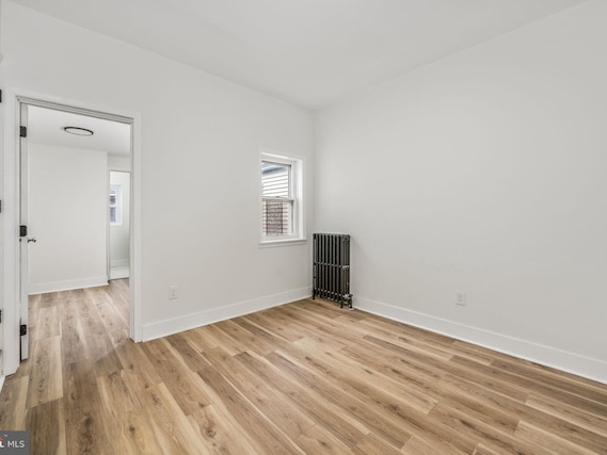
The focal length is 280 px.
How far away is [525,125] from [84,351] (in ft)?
13.5

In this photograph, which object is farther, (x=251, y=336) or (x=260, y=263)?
(x=260, y=263)

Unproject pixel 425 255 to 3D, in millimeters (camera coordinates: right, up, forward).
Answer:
(1263, -288, 2982)

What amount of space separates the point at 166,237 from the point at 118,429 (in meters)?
1.62

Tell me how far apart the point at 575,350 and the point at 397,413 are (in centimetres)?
158

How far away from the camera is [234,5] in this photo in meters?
2.03

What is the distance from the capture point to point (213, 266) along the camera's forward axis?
10.1 feet

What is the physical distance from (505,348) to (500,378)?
0.52 metres

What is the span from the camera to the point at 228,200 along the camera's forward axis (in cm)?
320

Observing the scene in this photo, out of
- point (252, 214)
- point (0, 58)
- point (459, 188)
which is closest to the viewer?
point (0, 58)

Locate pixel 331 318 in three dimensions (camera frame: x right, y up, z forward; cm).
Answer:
(31, -104, 325)

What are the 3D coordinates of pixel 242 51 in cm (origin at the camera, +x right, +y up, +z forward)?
(-57, 164, 261)

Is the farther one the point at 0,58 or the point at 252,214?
the point at 252,214

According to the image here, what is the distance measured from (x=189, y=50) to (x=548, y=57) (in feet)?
9.78

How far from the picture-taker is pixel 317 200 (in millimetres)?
4088

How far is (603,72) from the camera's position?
6.67 ft

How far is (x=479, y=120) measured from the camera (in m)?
2.58

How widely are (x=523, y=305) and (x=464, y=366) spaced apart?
2.41 ft

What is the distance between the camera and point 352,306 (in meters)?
3.63

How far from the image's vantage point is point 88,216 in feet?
15.6

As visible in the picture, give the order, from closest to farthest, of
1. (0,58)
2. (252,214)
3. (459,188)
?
(0,58)
(459,188)
(252,214)

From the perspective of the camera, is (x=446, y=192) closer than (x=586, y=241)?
No

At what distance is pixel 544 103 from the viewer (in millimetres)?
2255
